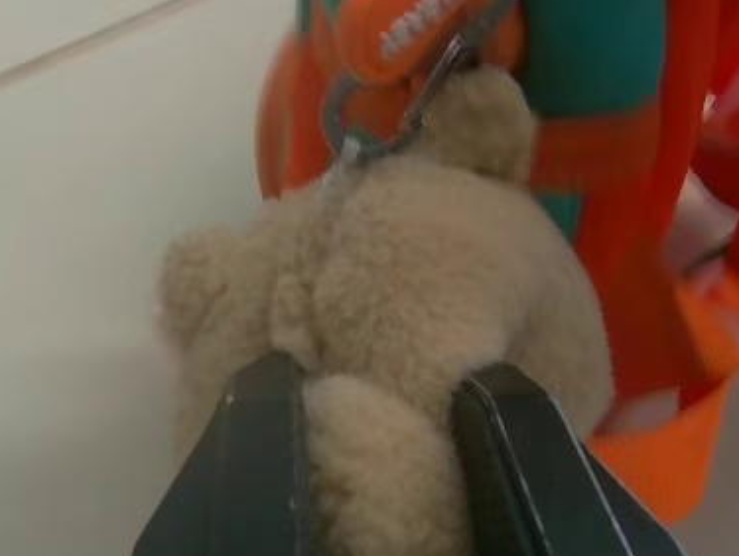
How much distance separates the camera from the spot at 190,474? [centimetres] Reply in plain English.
The camera sees the spot at 190,474 at a depth of 6.8 centimetres.
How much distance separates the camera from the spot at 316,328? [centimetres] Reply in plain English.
The camera sees the spot at 316,328 at a depth of 9.4 centimetres.
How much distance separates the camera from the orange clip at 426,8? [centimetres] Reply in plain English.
The camera sees the orange clip at 426,8 at a depth of 10.4 centimetres.
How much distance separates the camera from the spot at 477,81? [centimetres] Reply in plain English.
The camera sees the spot at 477,81 at a depth of 11.2 centimetres.
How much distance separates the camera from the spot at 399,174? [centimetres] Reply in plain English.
The camera sees the spot at 399,174 at a depth of 10.6 centimetres.
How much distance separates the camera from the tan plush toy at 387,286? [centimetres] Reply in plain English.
The camera sees the tan plush toy at 387,286 at a depth of 9.3 centimetres.
